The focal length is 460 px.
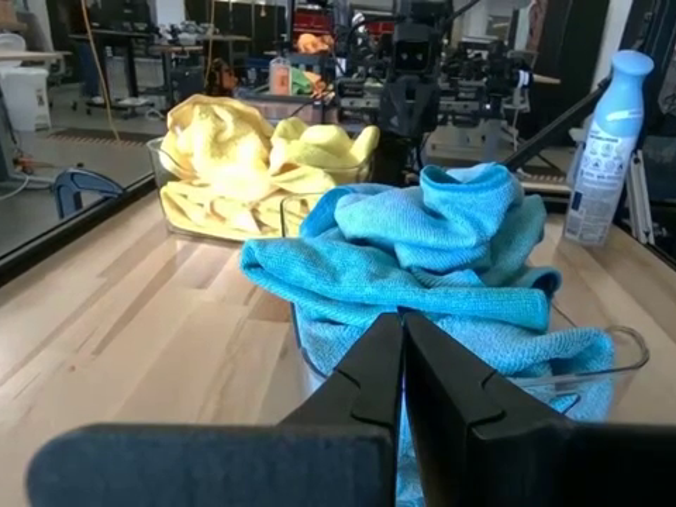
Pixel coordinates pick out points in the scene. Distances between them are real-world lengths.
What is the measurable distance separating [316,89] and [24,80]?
133.15 inches

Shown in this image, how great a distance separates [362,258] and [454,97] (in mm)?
388

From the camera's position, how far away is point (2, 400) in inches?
12.26

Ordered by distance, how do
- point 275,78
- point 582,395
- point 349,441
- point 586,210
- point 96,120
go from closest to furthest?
point 349,441 → point 582,395 → point 586,210 → point 275,78 → point 96,120

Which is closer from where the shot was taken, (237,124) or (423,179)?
(423,179)

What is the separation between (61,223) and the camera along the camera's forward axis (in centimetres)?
54.9

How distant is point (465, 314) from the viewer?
8.59 inches

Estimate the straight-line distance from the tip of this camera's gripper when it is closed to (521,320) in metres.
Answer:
0.126

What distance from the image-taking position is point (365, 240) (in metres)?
0.290

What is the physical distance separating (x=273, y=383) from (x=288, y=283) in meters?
0.114

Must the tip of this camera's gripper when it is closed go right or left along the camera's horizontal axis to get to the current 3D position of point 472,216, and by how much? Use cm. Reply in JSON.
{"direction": "right", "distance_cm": 6.0}

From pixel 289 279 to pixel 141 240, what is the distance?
0.362 m

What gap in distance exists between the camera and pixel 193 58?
4.714 m

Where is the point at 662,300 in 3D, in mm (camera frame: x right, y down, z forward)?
(353, 51, 473)

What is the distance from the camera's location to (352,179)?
0.537m

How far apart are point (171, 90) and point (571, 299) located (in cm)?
501.6

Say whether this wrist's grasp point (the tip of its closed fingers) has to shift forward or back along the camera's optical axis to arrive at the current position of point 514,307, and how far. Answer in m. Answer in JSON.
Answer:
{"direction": "forward", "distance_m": 0.105}

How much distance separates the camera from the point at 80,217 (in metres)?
0.569

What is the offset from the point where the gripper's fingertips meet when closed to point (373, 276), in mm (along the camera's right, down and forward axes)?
(3, -8, 136)

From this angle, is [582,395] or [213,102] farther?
[213,102]

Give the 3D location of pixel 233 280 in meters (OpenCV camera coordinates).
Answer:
(-0.107, 0.028, 0.473)

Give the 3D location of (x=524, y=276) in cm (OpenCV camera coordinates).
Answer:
(11.2, 1.4, 26.7)

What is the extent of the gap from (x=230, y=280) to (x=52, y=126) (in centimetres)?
496.6

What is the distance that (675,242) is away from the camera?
0.721 m

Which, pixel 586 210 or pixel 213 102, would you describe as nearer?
pixel 213 102

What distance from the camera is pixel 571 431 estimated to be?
0.037 m

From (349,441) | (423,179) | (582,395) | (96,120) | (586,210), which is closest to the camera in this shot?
(349,441)
